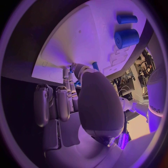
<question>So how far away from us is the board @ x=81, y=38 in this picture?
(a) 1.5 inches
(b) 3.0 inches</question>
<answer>b</answer>
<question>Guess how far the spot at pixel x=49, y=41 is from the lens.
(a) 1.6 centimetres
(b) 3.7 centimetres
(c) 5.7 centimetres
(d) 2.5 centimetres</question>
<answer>c</answer>
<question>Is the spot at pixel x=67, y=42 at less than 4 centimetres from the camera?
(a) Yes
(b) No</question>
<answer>b</answer>
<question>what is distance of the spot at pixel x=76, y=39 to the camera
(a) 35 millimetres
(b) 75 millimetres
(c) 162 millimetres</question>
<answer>b</answer>
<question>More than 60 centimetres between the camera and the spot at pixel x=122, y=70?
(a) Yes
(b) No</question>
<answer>b</answer>
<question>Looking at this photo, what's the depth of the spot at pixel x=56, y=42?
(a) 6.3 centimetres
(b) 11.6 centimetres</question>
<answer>a</answer>
